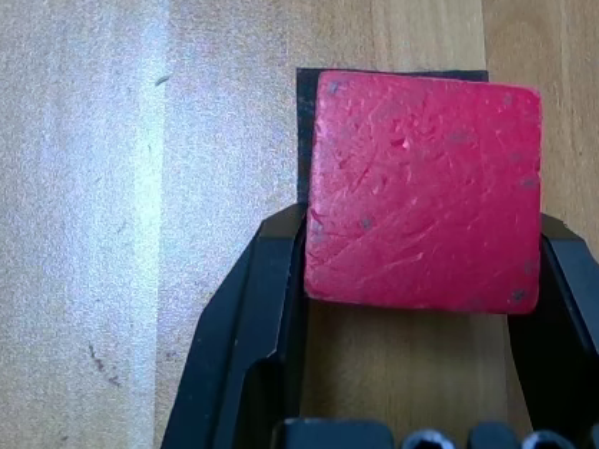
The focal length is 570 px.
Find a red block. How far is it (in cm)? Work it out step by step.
Position in the image: (424, 188)
Edges: (416, 308), (421, 73)
Span in pixels = √((421 − 416)² + (308 − 73)²) = 235 px
Actual span ≈ 4.2 cm
Distance = focal length × actual span / span in pixels = 570 × 4.2 / 235 = 10.2 cm
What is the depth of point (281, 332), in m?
0.081
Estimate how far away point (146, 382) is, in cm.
12.1
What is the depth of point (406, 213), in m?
0.098
